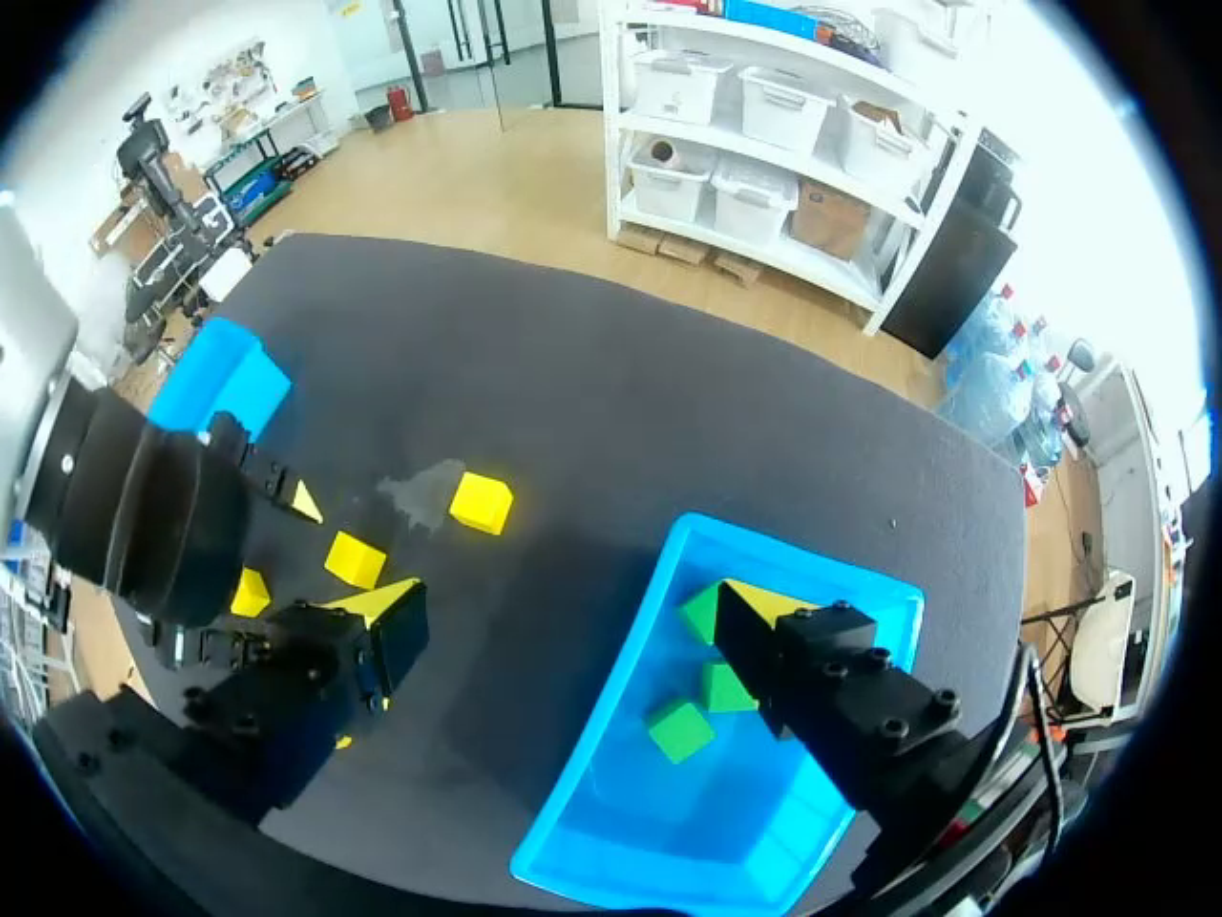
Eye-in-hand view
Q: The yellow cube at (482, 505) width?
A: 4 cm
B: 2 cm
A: A
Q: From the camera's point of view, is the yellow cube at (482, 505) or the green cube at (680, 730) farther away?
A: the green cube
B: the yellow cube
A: B
